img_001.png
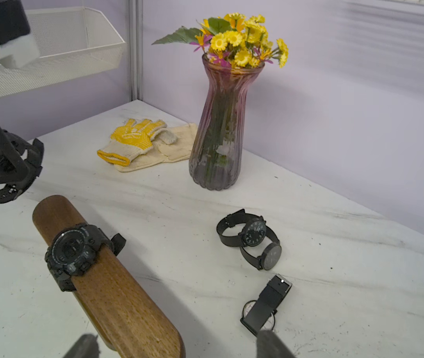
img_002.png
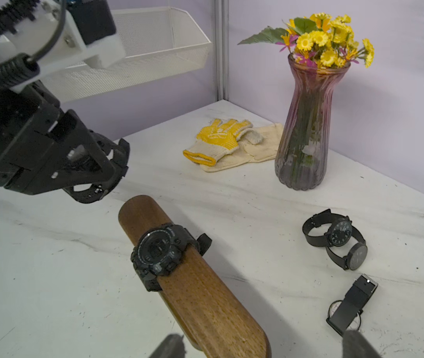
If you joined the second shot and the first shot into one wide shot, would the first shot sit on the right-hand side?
Yes.

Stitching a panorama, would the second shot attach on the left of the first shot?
Yes.

